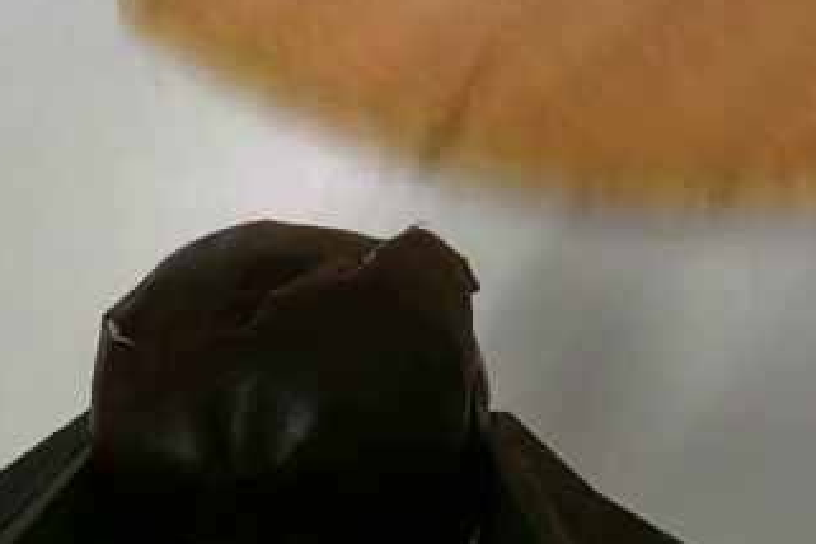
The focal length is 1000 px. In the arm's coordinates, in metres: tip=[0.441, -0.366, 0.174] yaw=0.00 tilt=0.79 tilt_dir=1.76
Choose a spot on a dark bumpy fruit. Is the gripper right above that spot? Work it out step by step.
Dark bumpy fruit: at (288, 443)
Going straight down, the gripper lands at: (303, 431)
Gap right in the image: about 0.008 m
Gap up in the image: about 0.008 m
Image right, in the arm's axes = (cos(yaw), sin(yaw)) = (cos(0.00), sin(0.00)) = (1.000, 0.000)
Image up, in the arm's axes = (-sin(yaw), cos(yaw)) = (0.000, 1.000)
Move = gap right * image right + gap up * image up = 0.008 * (1.000, 0.000) + 0.008 * (0.000, 1.000) = (0.008, 0.008) m
Goal = tip + move = (0.441, -0.366) + (0.008, 0.008) = (0.449, -0.358) m
Length of the move = sqrt(0.008^2 + 0.008^2) = 0.011 m
Lined up (within 0.02 m)? 0.011 < 0.02, so yes
